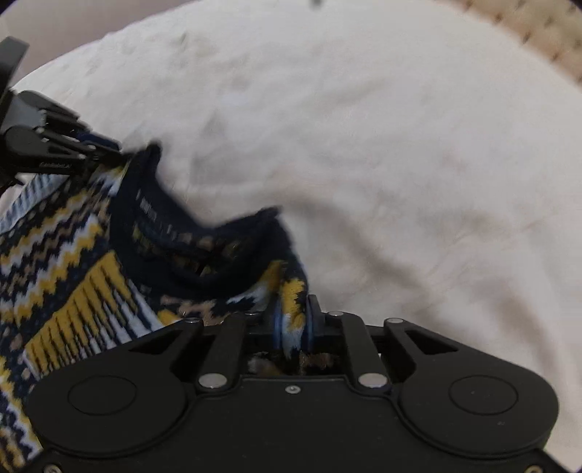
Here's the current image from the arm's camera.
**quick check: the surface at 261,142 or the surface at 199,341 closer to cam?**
The surface at 199,341

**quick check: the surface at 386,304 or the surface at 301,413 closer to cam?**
The surface at 301,413

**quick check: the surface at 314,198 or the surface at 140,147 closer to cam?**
The surface at 314,198

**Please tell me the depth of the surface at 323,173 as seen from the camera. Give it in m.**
0.207m

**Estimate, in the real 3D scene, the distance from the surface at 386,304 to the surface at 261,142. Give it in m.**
0.168m

